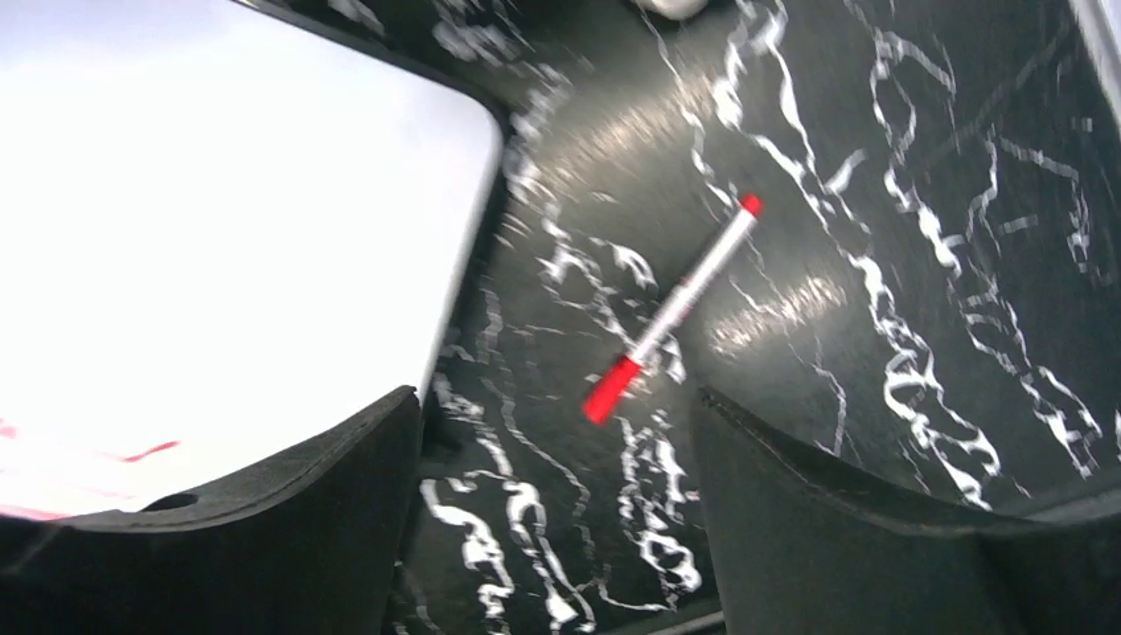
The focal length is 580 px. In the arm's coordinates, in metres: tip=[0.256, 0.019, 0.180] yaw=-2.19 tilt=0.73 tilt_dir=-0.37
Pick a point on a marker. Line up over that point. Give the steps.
Marker: at (604, 396)
Going straight down, the gripper lands at: (608, 306)
Error right in the image ≈ -0.002 m
Error up in the image ≈ -0.049 m
Image right, in the arm's axes = (cos(yaw), sin(yaw)) = (cos(-2.19), sin(-2.19)) = (-0.580, -0.814)
Image up, in the arm's axes = (-sin(yaw), cos(yaw)) = (0.814, -0.580)
Move = error right · image right + error up · image up = -0.002 · (-0.580, -0.814) + (-0.049) · (0.814, -0.580) = (-0.039, 0.030) m
Target = tip + move = (0.256, 0.019) + (-0.039, 0.030) = (0.217, 0.049) m
Distance to move = √((-0.039)² + 0.030²) = 0.049 m
Lined up to begin with (within 0.02 m)? 0.049 ≥ 0.02, so no
